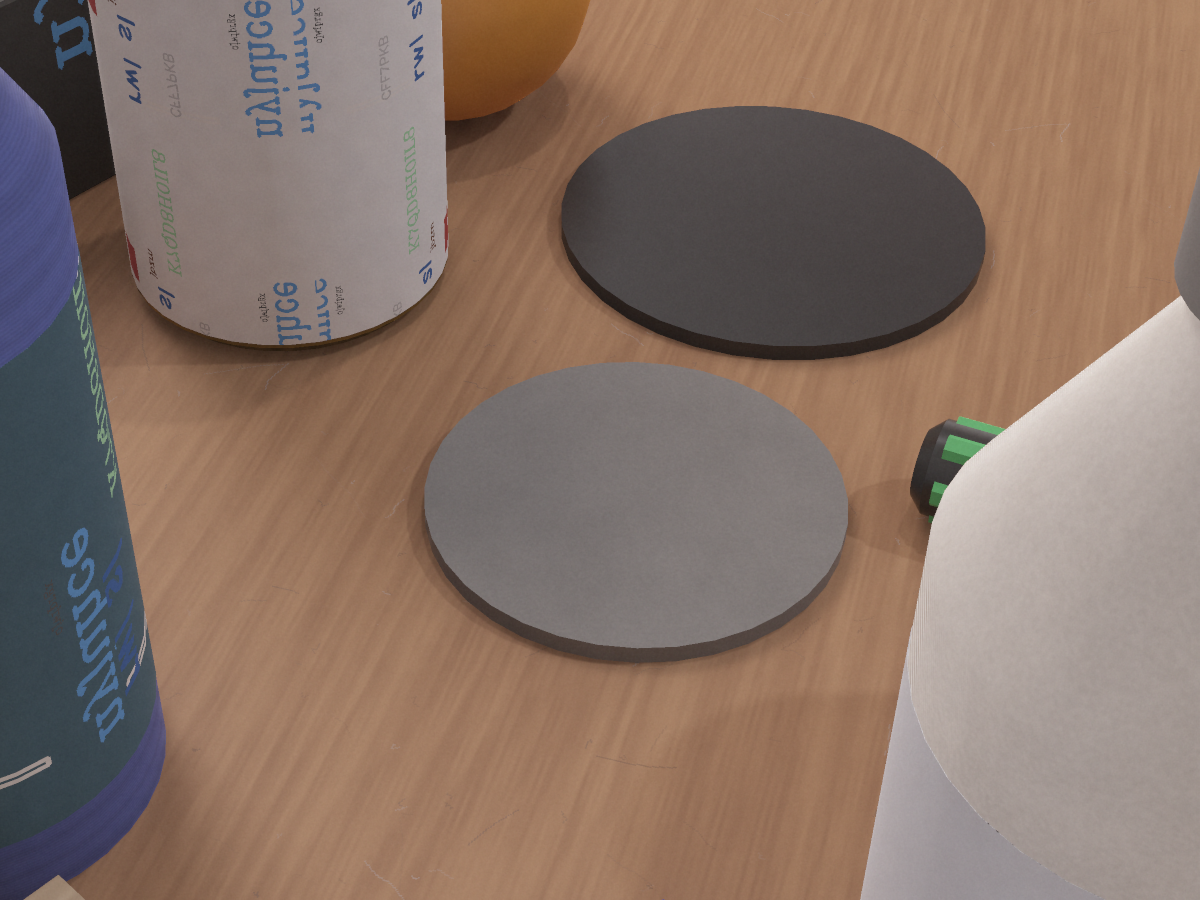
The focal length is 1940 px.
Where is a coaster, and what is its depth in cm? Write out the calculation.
Location: (635, 512)
Endpoints: (425, 512), (847, 512)
Apparent size = 847 − 425 = 422 px
Real size ≈ 8.6 cm
Distance from the camera = focal length × real size / apparent size = 1940 × 8.6 / 422 = 39.5 cm
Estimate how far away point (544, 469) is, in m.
0.402
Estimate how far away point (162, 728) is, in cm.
34.5
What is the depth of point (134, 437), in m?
0.412
